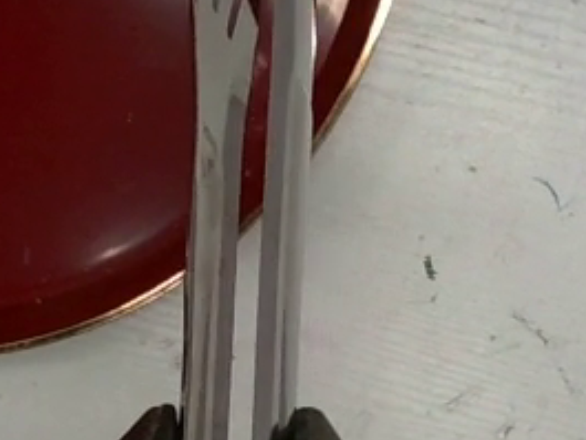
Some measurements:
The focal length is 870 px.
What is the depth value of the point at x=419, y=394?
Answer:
295 millimetres
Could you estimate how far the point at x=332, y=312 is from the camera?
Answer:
291 millimetres
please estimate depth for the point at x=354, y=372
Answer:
294 millimetres
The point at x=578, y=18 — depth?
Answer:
279 millimetres
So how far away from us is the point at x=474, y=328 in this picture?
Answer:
291 millimetres
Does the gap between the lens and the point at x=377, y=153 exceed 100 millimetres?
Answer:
Yes
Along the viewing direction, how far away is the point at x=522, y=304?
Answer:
290 millimetres
